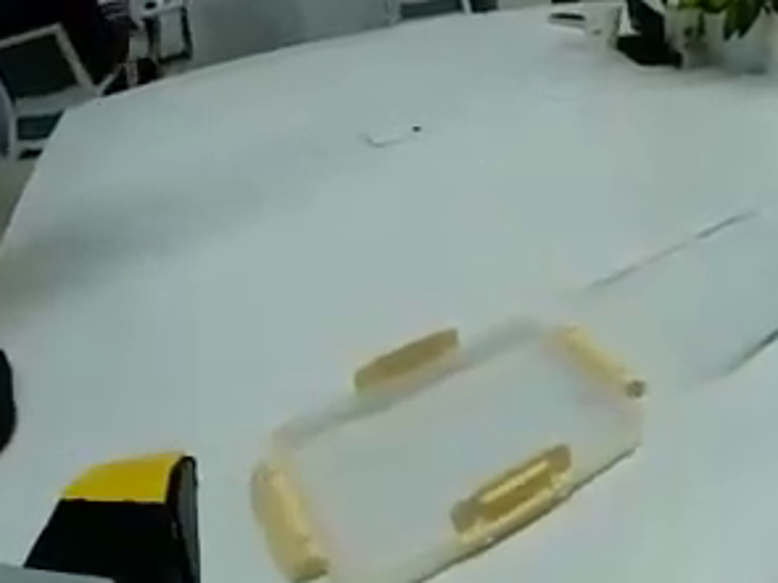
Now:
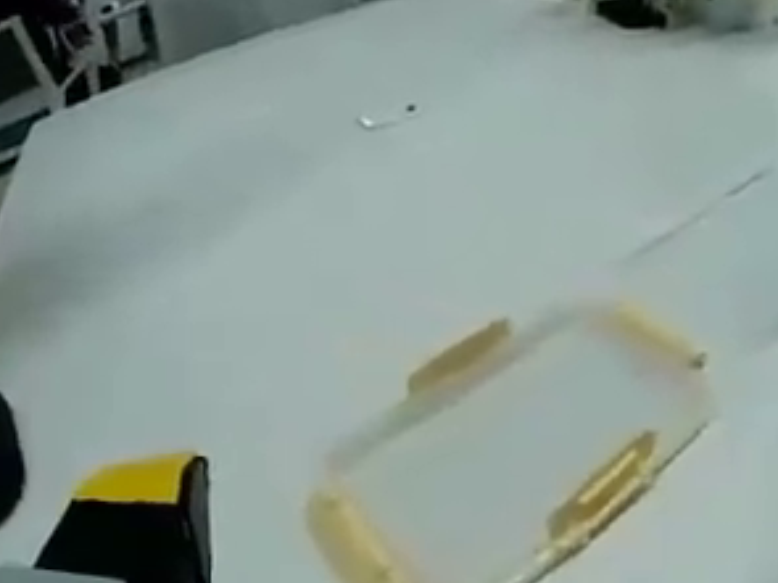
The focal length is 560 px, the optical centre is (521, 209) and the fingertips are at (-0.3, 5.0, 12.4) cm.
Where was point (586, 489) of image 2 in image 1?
[490, 489]
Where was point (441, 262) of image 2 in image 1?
[415, 274]
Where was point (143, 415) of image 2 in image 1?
[133, 390]
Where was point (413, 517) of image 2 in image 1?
[342, 497]
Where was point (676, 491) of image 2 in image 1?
[589, 508]
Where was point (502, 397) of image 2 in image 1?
[444, 402]
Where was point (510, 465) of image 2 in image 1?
[437, 463]
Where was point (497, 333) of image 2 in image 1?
[443, 342]
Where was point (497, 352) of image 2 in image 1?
[443, 361]
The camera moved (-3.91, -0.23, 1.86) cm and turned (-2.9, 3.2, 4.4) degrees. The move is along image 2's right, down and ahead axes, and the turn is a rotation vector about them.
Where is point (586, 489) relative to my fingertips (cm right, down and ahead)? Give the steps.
Same point in image 1: (490, 489)
Lens distortion: noticeable, but triangulation still works here
Corrected for the turn = (490, 489) rotated by (2.9, -3.2, -4.4) degrees = (480, 458)
Disparity in x = 480 − 586 = -106 px
Pixels from centre = 480 − 521 = -41 px
Depth = (focal length × move right − pixels from centre × move ahead) ÷ disparity = (560 × (-3.91) − (-41) × 1.86) ÷ (-106) = (-2189.6 − (-76.26)) ÷ (-106) = -2113.34 ÷ (-106) = 19.9 cm
Right of the camera ≈ 2.5 cm
Down from the camera ≈ 11.0 cm
Offset = (right, down, depth) − fingertips = (2.5, 11.0, 19.9) − (-0.3, 5.0, 12.4) = (2.8, 6.0, 7.5) cm
Would closing now pinch that exact spot? no
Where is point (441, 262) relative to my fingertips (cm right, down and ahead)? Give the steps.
Same point in image 1: (415, 274)
Lens distortion: small
Corrected for the turn = (415, 274) rotated by (2.9, -3.2, -4.4) degrees = (387, 255)
Disparity in x = 387 − 441 = -54 px
Pixels from centre = 387 − 521 = -134 px
Depth = (focal length × move right − pixels from centre × move ahead) ÷ disparity = (560 × (-3.91) − (-134) × 1.86) ÷ (-54) = (-2189.6 − (-249.24)) ÷ (-54) = -1940.36 ÷ (-54) = 35.9 cm
Right of the camera = (x − centre x) × depth ÷ focal length = (441 − 521) × 35.9 ÷ 560 = -5.1 cm
Down from the camera = (y − centre y) × depth ÷ focal length = (262 − 209) × 35.9 ÷ 560 = 3.4 cm
Offset = (right, down, depth) − fingertips = (-5.1, 3.4, 35.9) − (-0.3, 5.0, 12.4) = (-4.8, -1.6, 23.5) cm
Would closing now pinch that exact spot? no
